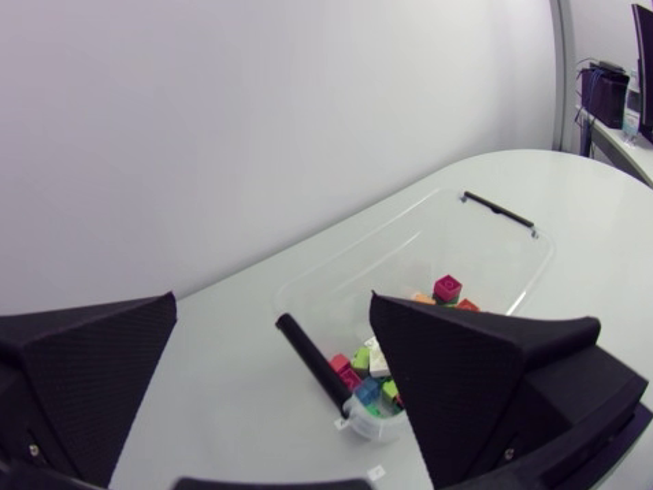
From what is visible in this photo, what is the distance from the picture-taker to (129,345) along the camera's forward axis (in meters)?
0.066

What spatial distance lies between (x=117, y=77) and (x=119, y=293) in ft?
1.343

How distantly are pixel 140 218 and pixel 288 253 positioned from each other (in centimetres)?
30.2

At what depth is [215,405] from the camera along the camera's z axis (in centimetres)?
39.2

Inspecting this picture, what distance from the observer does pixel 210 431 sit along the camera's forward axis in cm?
35.7

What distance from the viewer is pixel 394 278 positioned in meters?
0.405

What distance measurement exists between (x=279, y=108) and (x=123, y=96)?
27.2cm

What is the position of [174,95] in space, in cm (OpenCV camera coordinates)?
(-23.4, -23.8, 40.6)

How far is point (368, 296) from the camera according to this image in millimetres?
390

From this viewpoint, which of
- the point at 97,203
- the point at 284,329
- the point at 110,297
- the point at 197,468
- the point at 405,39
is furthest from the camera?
the point at 405,39

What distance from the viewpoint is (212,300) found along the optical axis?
56.5 centimetres

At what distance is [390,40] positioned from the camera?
551mm

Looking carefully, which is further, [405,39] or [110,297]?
[405,39]

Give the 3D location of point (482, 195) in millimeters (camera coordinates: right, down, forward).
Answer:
(374, -109, 664)

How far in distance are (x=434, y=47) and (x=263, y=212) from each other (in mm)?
574

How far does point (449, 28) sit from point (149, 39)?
69.7 cm

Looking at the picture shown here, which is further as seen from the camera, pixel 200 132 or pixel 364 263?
pixel 200 132

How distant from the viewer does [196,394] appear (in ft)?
1.334

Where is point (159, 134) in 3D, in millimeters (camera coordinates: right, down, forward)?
(-265, -177, 424)

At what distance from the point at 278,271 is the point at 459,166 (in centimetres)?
56.4

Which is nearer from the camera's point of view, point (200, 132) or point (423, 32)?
point (200, 132)

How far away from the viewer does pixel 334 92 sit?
54.8 cm

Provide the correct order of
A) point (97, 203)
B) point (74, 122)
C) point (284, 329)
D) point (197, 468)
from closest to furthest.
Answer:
1. point (284, 329)
2. point (197, 468)
3. point (74, 122)
4. point (97, 203)
